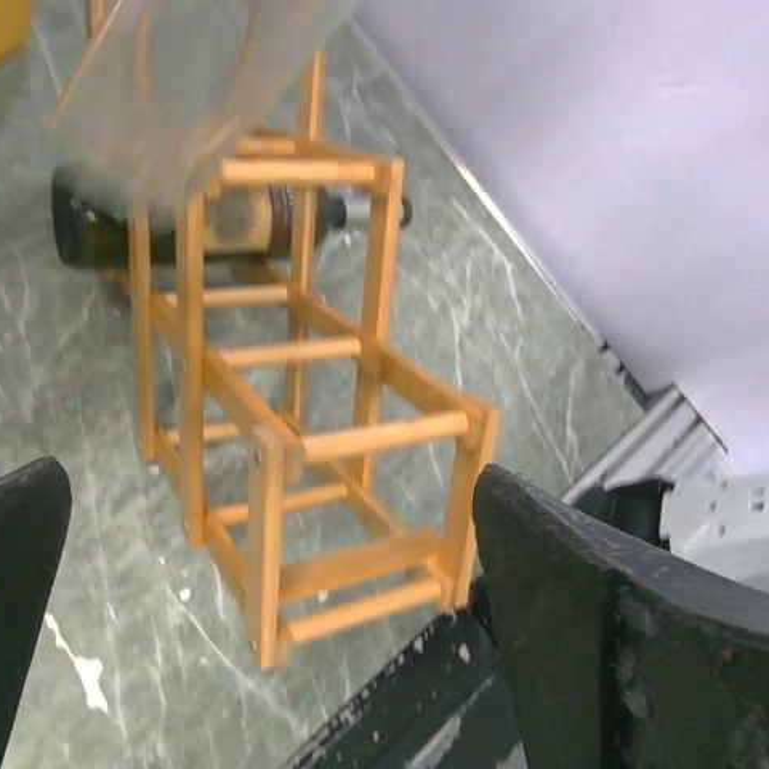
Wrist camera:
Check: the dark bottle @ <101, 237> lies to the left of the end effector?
Yes.

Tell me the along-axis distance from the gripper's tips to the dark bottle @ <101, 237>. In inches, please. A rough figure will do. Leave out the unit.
12

